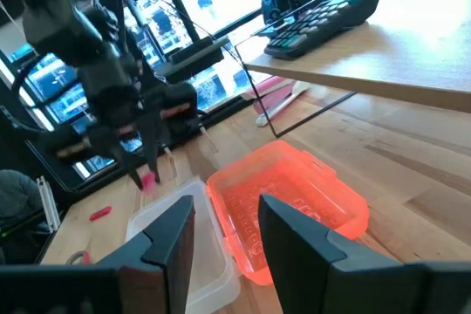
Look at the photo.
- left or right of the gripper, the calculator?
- right
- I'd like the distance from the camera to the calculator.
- approximately 326 mm
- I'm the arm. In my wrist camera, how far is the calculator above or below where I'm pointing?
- up: 97 mm
